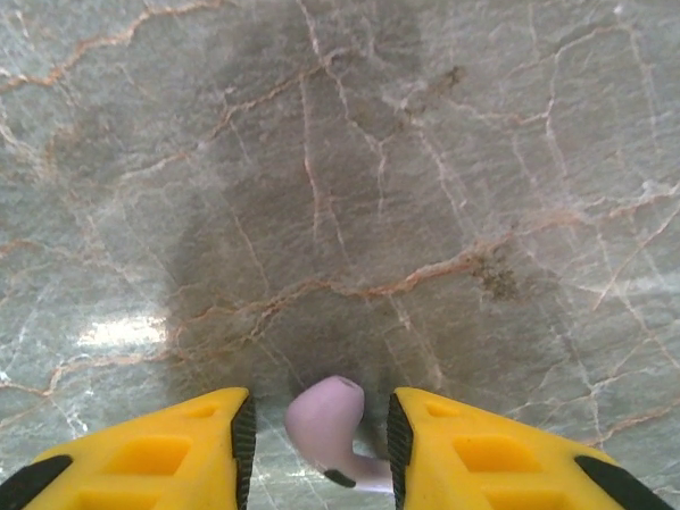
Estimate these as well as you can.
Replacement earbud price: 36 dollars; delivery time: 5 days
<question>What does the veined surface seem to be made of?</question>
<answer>Marble or similar stone</answer>
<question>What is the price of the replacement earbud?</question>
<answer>36 dollars</answer>
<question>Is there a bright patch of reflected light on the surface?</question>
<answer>Yes, a bright reflection shows on the left side of the surface.</answer>
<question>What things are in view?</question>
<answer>A lilac earbud, two yellow gripper fingers, a veined stone surface</answer>
